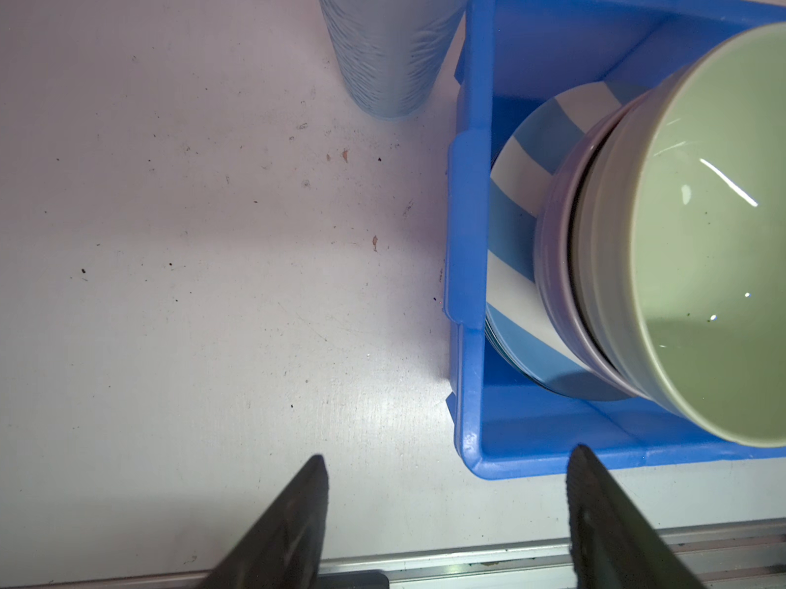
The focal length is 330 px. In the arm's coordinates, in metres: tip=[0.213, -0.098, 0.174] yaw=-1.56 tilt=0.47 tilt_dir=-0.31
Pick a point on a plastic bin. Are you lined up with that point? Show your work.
Plastic bin: at (541, 47)
Going straight down, the gripper lands at: (390, 353)
Offset right in the image ~ 0.088 m
Offset up in the image ~ 0.184 m
Image right, in the arm's axes = (cos(yaw), sin(yaw)) = (cos(-1.56), sin(-1.56)) = (0.011, -1.000)
Image up, in the arm's axes = (-sin(yaw), cos(yaw)) = (1.000, 0.011)
Move = offset right * image right + offset up * image up = 0.088 * (0.011, -1.000) + 0.184 * (1.000, 0.011) = (0.185, -0.086) m
New position = tip + move = (0.213, -0.098) + (0.185, -0.086) = (0.398, -0.184) m
Length of the move = sqrt(0.185**2 + (-0.086)**2) = 0.204 m
Lined up (within 0.02 m)? 0.204 >= 0.02, so no
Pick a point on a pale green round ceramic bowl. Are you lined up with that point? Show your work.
Pale green round ceramic bowl: at (735, 242)
Going straight down, the gripper lands at: (390, 353)
Offset right in the image ~ 0.183 m
Offset up in the image ~ 0.072 m
Image right, in the arm's axes = (cos(yaw), sin(yaw)) = (cos(-1.56), sin(-1.56)) = (0.011, -1.000)
Image up, in the arm's axes = (-sin(yaw), cos(yaw)) = (1.000, 0.011)
Move = offset right * image right + offset up * image up = 0.183 * (0.011, -1.000) + 0.072 * (1.000, 0.011) = (0.074, -0.182) m
New position = tip + move = (0.213, -0.098) + (0.074, -0.182) = (0.287, -0.280) m
Length of the move = sqrt(0.074**2 + (-0.182)**2) = 0.196 m
Lined up (within 0.02 m)? 0.196 >= 0.02, so no
